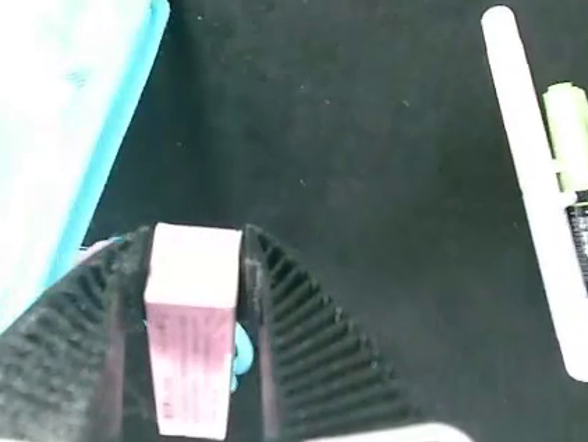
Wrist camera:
distance camera point <493, 332>
Roughly is fine. -> Roughly 255 millimeters
Based on this photo, what's the distance between point <211, 56> and point <271, 25>? Roughly is fine. -> Roughly 28 millimeters
Point <211, 56> is how far from the camera? Roughly is fine. -> Roughly 255 millimeters
Say the depth of point <471, 131>. Roughly is fine. -> Roughly 253 millimeters
What's the distance from my viewpoint to point <549, 70>? Roughly is fine. -> Roughly 252 millimeters
Depth estimate for point <271, 25>, please. Roughly is fine. -> Roughly 254 millimeters
Using depth, how far is point <404, 321> from point <415, 326>? Roughly is fine. -> Roughly 5 millimeters
What's the 3D distance point <493, 332> to point <471, 131>? Roughly is fine. -> Roughly 77 millimeters
